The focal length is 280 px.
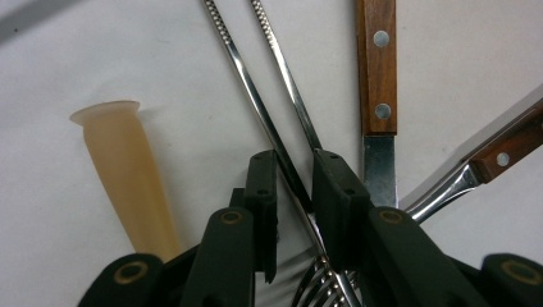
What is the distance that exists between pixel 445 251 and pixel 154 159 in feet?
0.431

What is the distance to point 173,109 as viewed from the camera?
4.13 inches

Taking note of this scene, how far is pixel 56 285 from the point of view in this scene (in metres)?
0.099

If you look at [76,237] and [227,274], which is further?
[76,237]

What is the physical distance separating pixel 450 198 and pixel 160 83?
0.130 meters

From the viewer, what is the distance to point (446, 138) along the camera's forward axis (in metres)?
0.124

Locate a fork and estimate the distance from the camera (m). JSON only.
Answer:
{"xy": [323, 284], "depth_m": 0.097}

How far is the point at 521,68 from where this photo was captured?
0.129 meters

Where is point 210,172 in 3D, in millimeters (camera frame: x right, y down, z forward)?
(-23, 7, 108)

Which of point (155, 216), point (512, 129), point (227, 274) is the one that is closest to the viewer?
point (227, 274)

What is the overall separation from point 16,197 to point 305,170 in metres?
0.104

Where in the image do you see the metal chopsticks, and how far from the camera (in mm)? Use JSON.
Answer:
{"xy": [265, 118], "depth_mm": 110}

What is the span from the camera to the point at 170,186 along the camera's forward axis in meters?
0.105

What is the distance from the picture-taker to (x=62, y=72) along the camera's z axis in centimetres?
9.8

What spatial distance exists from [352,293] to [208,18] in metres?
0.116

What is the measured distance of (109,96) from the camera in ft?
0.331

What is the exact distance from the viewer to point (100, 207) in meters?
0.101

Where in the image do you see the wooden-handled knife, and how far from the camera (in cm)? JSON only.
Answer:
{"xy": [378, 77], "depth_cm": 10.8}

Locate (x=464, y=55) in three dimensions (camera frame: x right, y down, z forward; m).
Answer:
(0.087, -0.045, 0.124)

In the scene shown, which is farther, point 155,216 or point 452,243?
point 452,243
